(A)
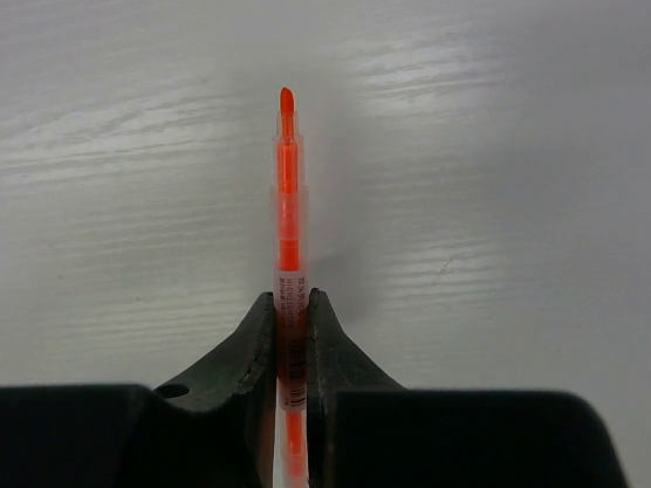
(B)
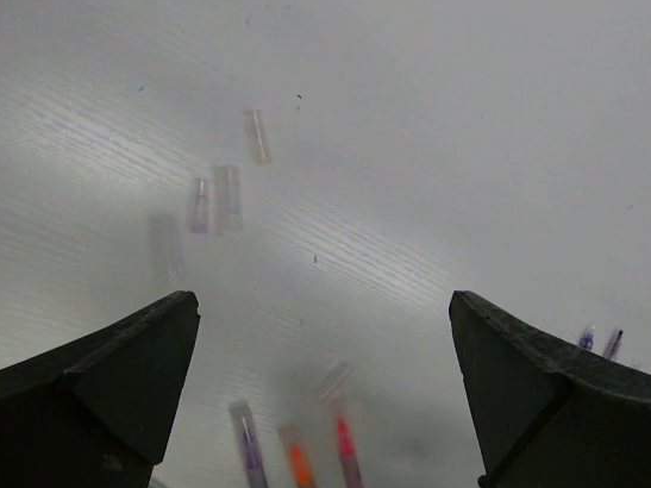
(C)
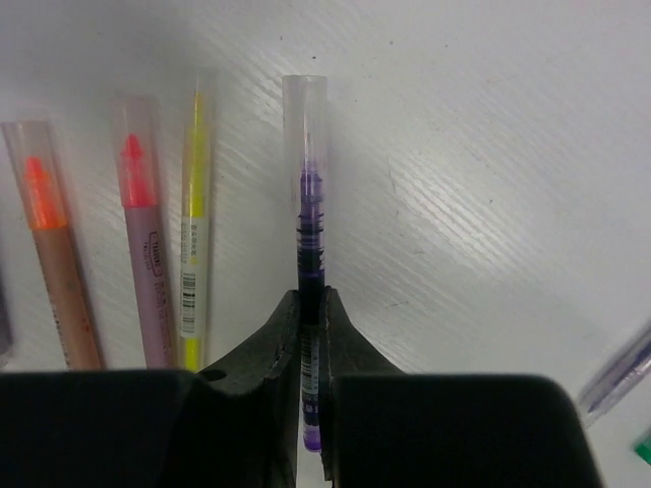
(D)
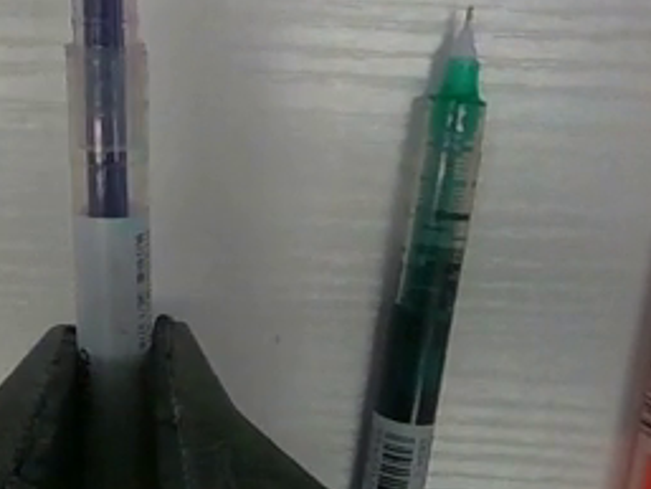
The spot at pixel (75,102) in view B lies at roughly 26 cm from the camera.
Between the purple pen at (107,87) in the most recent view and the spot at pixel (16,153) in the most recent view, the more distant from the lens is the spot at pixel (16,153) in the most recent view.
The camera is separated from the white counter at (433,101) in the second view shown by 34 cm.
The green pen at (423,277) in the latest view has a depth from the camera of 16 cm.
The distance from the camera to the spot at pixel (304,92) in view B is 30 cm.
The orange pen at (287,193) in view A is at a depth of 15 cm.
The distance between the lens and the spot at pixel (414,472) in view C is 3 cm.
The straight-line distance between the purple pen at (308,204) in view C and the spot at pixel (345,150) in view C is 3 cm.
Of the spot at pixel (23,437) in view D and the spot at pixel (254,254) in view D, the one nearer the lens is the spot at pixel (23,437) in view D.
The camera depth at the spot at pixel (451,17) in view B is 34 cm.
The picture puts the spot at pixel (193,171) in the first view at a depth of 15 cm.
